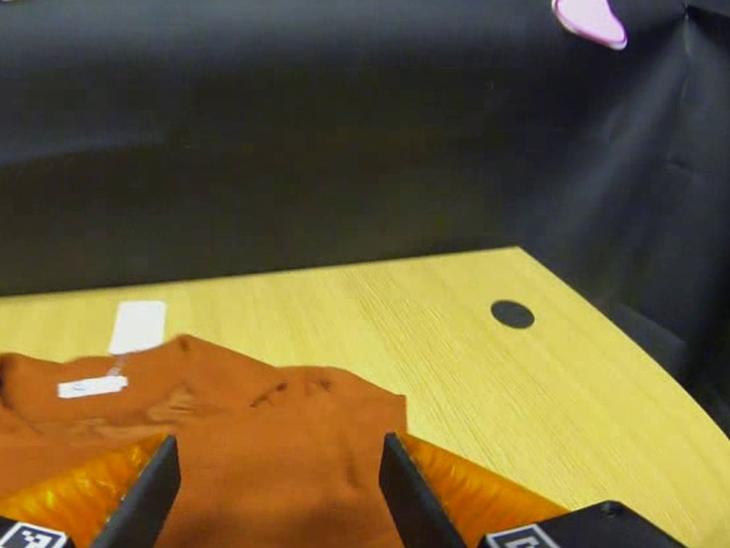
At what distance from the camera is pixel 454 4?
361 mm

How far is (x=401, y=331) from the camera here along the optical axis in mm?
443

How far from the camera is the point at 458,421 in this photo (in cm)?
34.0

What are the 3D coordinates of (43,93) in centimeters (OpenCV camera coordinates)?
(-27.9, -19.0, 26.2)

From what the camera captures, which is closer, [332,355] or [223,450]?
[223,450]

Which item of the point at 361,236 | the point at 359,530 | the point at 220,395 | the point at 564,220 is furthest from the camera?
the point at 564,220

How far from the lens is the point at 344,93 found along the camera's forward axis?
1.275 feet

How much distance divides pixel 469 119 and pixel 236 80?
0.886ft

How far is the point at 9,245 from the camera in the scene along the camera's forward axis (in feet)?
1.071

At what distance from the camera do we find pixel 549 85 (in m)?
0.475

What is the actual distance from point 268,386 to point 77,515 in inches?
10.06

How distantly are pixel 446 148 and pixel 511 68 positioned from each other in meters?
0.150

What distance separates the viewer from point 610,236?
688 mm

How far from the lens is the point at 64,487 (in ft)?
0.266

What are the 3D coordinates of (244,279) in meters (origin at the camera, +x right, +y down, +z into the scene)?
(-0.139, 0.008, 0.470)

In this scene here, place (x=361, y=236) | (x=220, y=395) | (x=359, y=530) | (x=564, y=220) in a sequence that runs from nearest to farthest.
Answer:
(x=359, y=530) → (x=220, y=395) → (x=361, y=236) → (x=564, y=220)

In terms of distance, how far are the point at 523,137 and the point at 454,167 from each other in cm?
12.0

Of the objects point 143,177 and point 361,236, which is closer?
point 143,177

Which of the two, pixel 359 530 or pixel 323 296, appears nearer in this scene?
pixel 359 530

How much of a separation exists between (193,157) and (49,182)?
15.0cm

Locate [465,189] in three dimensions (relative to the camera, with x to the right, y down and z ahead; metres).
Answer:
(0.133, -0.122, 0.523)

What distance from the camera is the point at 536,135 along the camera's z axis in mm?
514

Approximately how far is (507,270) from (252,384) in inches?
16.52
